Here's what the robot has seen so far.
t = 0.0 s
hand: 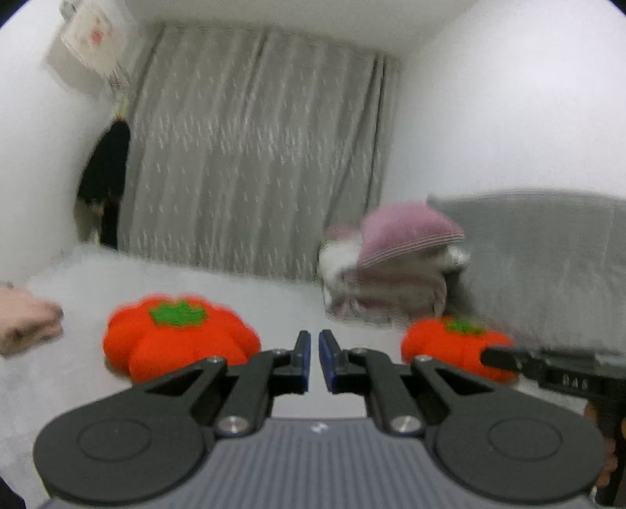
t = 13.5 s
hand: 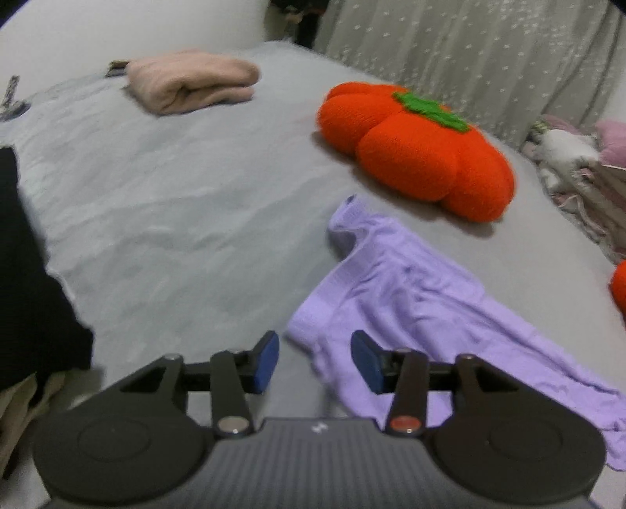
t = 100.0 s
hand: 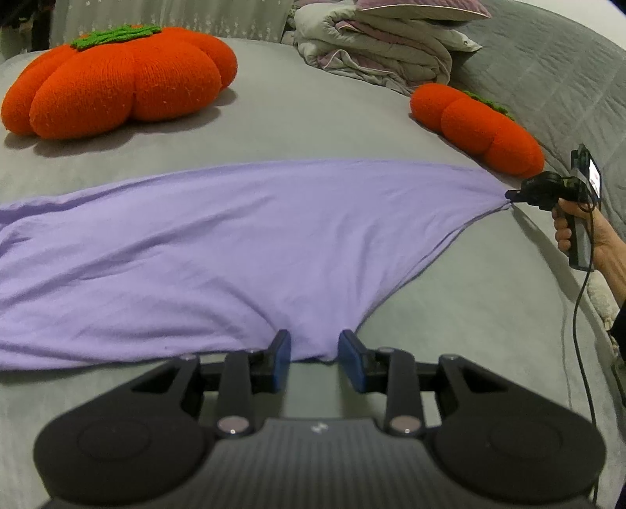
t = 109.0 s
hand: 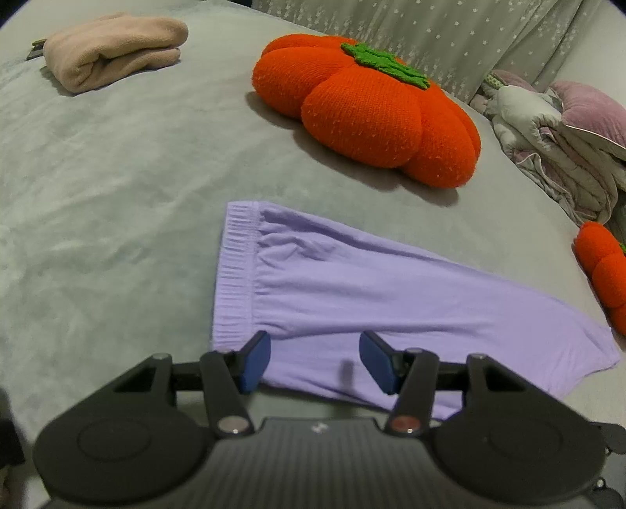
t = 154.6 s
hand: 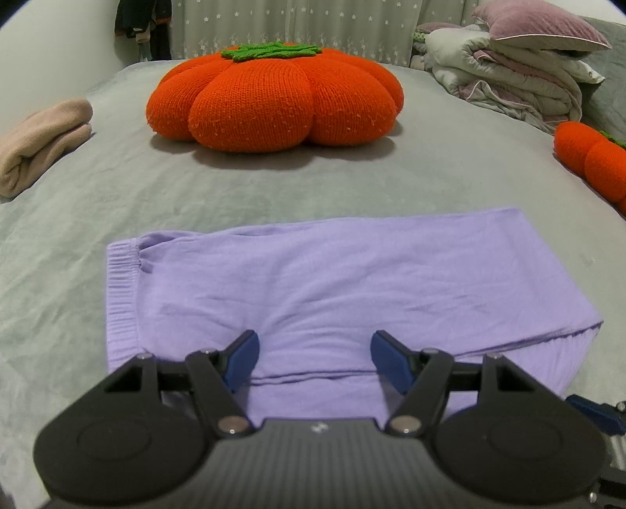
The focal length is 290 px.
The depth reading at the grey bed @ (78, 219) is 0.21 m.
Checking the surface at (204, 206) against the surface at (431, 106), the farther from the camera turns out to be the surface at (431, 106).
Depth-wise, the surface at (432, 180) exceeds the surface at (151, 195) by 0.06 m.
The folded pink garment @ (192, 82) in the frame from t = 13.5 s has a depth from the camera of 0.40 m.
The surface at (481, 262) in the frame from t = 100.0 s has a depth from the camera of 0.29 m.
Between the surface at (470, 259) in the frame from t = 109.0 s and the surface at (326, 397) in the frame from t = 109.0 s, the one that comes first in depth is the surface at (326, 397) in the frame from t = 109.0 s.
